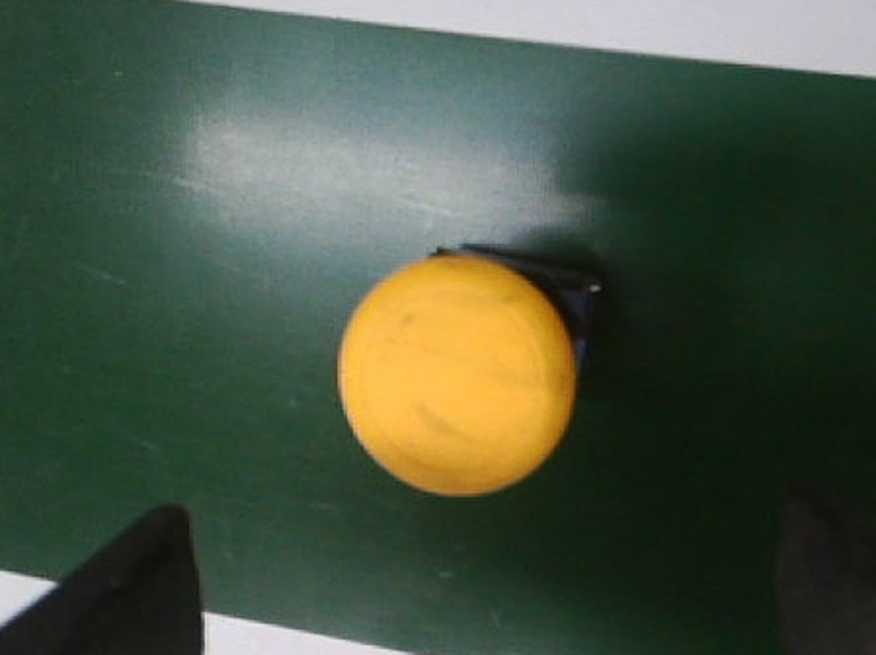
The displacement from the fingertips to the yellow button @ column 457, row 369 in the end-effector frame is 0.7cm left, 1.2cm up and 3.2cm forward.
